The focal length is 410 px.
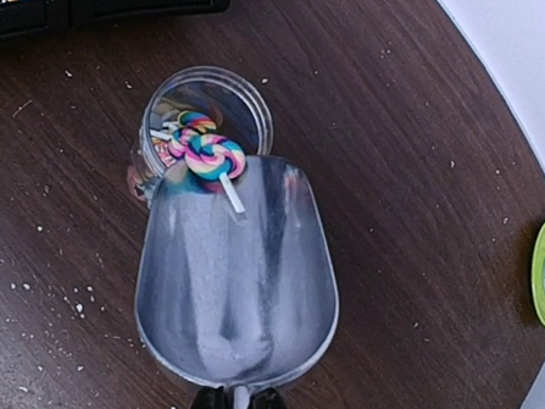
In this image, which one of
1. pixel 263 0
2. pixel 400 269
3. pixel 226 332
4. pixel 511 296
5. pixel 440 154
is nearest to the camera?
pixel 226 332

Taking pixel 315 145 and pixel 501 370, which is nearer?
pixel 315 145

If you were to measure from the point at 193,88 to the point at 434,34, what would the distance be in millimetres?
368

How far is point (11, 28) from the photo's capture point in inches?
7.97

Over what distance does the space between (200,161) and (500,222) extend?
421mm

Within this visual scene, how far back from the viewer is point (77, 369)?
0.827ft

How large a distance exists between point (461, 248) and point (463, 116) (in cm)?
15.1

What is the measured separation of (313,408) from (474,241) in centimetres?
24.8

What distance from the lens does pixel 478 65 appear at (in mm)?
469

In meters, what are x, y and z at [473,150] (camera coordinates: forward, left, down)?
(0.438, -0.233, -0.059)

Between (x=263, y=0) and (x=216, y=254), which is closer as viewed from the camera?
(x=216, y=254)

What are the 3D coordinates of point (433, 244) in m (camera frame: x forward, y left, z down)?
(0.393, -0.161, 0.041)

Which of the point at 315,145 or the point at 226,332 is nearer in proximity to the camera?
the point at 226,332

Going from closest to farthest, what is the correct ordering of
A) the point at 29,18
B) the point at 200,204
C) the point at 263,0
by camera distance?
the point at 200,204
the point at 29,18
the point at 263,0

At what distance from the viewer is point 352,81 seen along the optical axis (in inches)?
14.81

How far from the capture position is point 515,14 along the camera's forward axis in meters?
0.41

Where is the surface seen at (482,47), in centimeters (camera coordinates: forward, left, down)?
(47.3, -28.2, -20.2)

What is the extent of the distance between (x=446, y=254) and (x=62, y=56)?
39.6cm

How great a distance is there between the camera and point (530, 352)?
1.491 feet

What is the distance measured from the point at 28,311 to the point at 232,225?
0.20 metres

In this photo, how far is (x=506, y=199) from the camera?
455 mm

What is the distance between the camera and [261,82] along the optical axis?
0.34 meters

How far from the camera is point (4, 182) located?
246mm
